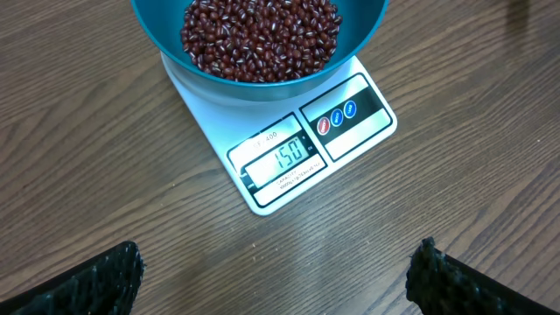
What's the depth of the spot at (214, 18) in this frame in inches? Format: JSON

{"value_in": 8.6}

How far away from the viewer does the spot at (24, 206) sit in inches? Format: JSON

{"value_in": 9.5}

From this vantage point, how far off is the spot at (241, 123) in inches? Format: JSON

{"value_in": 9.5}

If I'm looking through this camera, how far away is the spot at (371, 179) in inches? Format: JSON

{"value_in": 10.1}

